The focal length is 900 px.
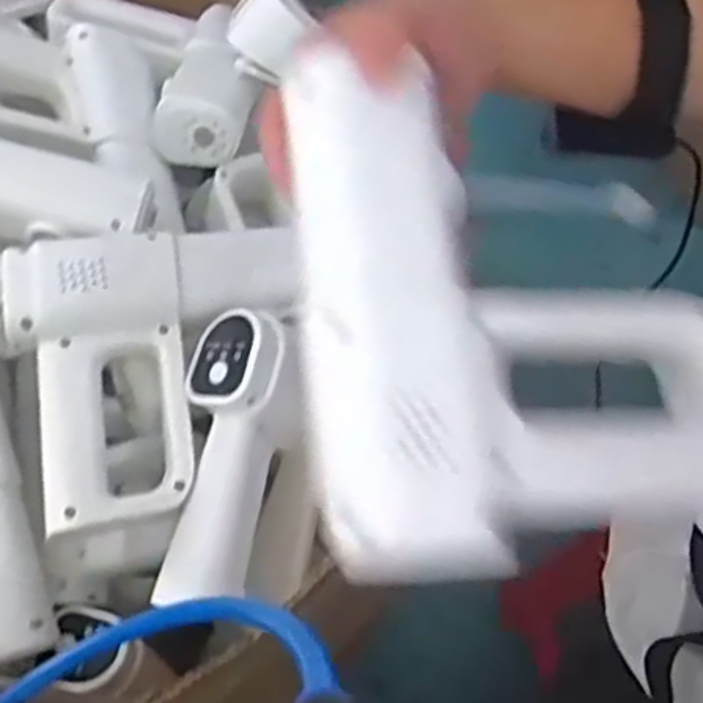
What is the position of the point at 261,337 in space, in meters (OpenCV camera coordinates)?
(-0.054, -0.009, 0.551)

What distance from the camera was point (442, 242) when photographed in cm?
36.4

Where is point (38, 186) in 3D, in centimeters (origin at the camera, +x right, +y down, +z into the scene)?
(-20.2, -10.7, 59.4)

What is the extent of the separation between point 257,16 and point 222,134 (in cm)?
10.5

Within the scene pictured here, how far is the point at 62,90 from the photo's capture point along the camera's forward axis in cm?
68.4

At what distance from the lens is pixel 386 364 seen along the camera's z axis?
0.344 m

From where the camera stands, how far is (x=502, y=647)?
3.102ft

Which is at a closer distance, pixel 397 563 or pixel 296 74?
pixel 397 563

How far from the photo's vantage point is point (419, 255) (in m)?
0.359

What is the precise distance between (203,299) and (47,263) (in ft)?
0.314

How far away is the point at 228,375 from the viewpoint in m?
0.544

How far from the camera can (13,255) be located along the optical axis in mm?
556

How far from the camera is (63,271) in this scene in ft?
1.816

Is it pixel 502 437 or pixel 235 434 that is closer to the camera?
pixel 502 437

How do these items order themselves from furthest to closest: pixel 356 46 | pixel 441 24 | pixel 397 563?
pixel 441 24 → pixel 356 46 → pixel 397 563

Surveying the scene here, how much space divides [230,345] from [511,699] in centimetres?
57.4

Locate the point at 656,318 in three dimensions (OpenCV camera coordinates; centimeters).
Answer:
(12.8, -1.4, 37.1)

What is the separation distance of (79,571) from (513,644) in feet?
1.678

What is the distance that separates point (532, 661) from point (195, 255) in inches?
23.39

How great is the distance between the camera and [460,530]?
334 mm

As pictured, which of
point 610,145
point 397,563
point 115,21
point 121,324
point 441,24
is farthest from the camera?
point 115,21

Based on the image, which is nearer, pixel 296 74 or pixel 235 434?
pixel 296 74

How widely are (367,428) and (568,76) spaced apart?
221mm
